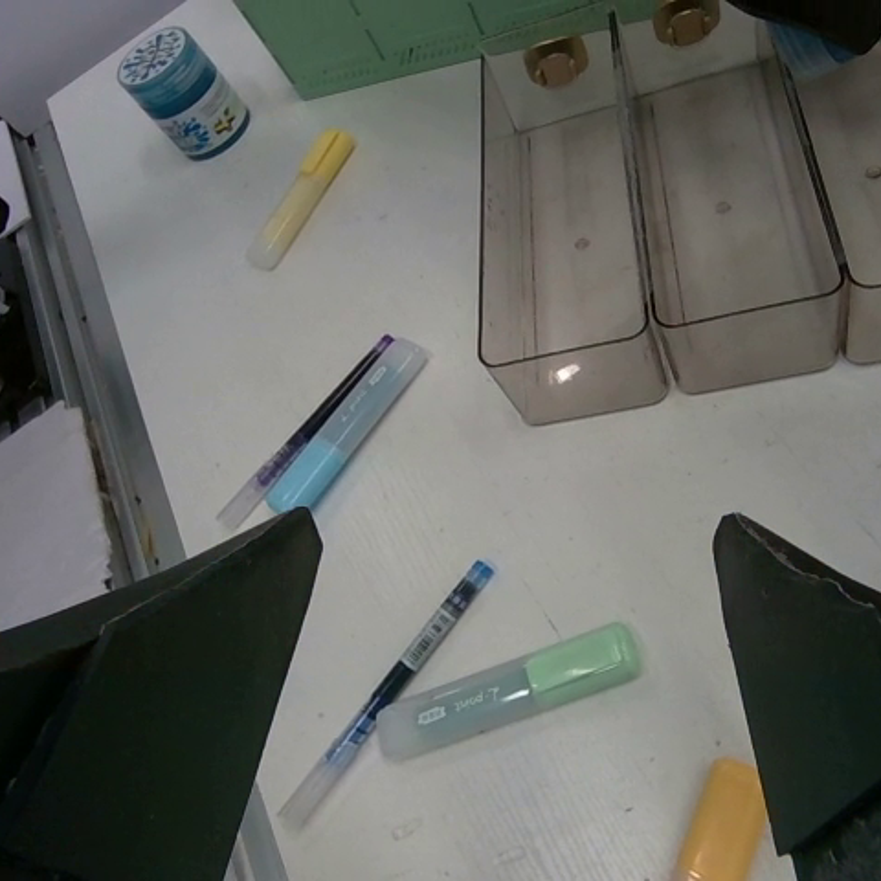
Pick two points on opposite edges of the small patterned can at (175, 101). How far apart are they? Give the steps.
Physical size ≈ 6.0 cm
Opposite edges: (155, 120), (214, 68)
Size in the image = √((214 − 155)² + (120 − 68)²) = 79 px
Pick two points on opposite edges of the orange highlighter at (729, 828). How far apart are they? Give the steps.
Physical size ≈ 2.3 cm
Opposite edges: (693, 816), (758, 838)
Size in the image = √((758 − 693)² + (838 − 816)²) = 69 px
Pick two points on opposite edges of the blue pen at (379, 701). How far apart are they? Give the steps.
Physical size ≈ 14.3 cm
Opposite edges: (289, 821), (485, 564)
Size in the image = √((485 − 289)² + (821 − 564)²) = 323 px
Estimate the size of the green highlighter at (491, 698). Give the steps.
Physical size ≈ 12.2 cm
Opposite edges: (378, 739), (635, 647)
Size in the image = √((635 − 378)² + (739 − 647)²) = 273 px
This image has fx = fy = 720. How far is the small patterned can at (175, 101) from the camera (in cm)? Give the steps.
Depth = focal length × physical size / size in the image = 720 × 6.0 / 79 = 54.7 cm
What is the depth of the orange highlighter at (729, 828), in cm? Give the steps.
Depth = focal length × physical size / size in the image = 720 × 2.3 / 69 = 24.0 cm
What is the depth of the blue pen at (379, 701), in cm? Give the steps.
Depth = focal length × physical size / size in the image = 720 × 14.3 / 323 = 31.9 cm
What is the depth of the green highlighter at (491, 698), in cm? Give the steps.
Depth = focal length × physical size / size in the image = 720 × 12.2 / 273 = 32.2 cm
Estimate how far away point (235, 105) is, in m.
0.57
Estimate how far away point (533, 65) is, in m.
0.43
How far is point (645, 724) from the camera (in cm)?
29.2
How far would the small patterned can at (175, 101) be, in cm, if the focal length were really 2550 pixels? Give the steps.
Depth = focal length × physical size / size in the image = 2550 × 6.0 / 79 = 193.7 cm
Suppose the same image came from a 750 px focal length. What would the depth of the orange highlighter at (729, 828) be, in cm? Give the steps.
Depth = focal length × physical size / size in the image = 750 × 2.3 / 69 = 25.0 cm
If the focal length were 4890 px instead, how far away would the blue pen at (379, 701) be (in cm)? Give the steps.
Depth = focal length × physical size / size in the image = 4890 × 14.3 / 323 = 216.5 cm
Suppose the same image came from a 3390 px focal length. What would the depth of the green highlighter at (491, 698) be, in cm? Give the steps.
Depth = focal length × physical size / size in the image = 3390 × 12.2 / 273 = 151.5 cm
